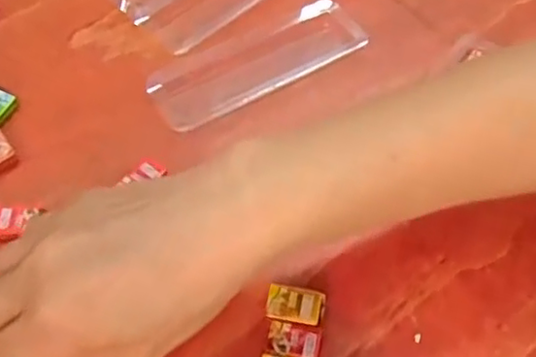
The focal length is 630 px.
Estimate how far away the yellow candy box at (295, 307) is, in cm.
30.6
